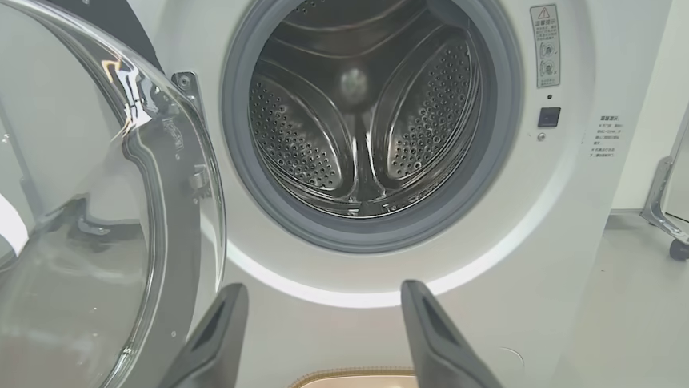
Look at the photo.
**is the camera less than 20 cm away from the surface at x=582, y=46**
no

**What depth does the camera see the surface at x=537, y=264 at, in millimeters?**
Somewhere near 507 mm.

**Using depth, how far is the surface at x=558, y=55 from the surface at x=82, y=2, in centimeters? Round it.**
About 43 cm apart.

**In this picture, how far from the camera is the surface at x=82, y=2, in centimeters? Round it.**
Around 27 cm.

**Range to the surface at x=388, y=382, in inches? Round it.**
Somewhere near 20 in.

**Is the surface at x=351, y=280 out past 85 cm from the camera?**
no

